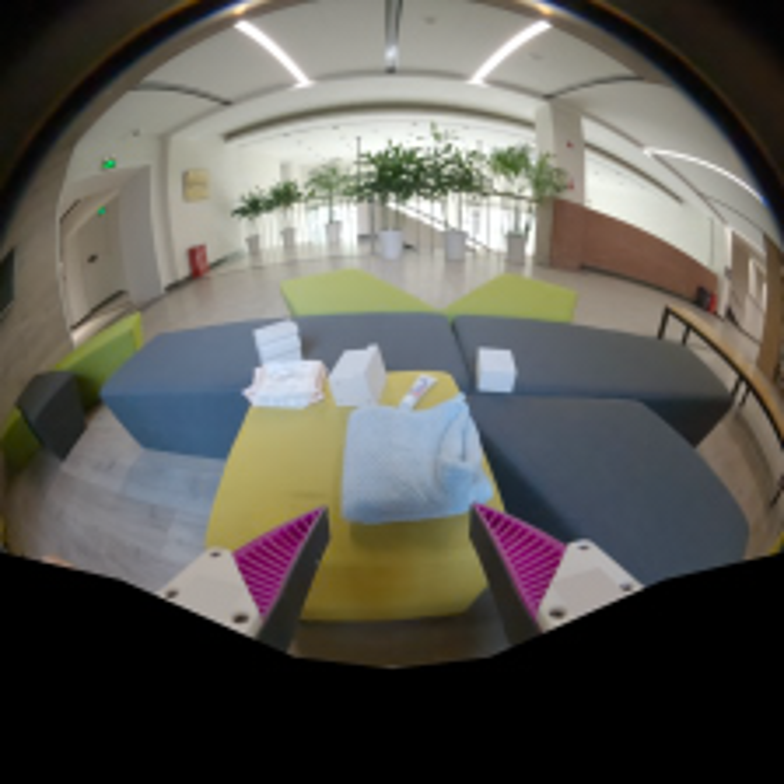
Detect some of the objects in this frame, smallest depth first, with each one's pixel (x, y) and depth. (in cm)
1. light blue towel: [397, 463], 37.5 cm
2. yellow ottoman: [281, 463], 44.9 cm
3. white box: [358, 376], 51.8 cm
4. white box: [495, 369], 64.5 cm
5. dark gray ottoman: [183, 390], 72.8 cm
6. green ottoman: [505, 295], 130.6 cm
7. green ottoman: [348, 292], 132.3 cm
8. potted plant: [523, 173], 312.5 cm
9. potted plant: [449, 169], 319.9 cm
10. potted plant: [390, 176], 327.3 cm
11. red fire extinguisher box: [197, 257], 417.3 cm
12. potted plant: [327, 183], 500.3 cm
13. potted plant: [257, 201], 506.8 cm
14. potted plant: [281, 197], 511.9 cm

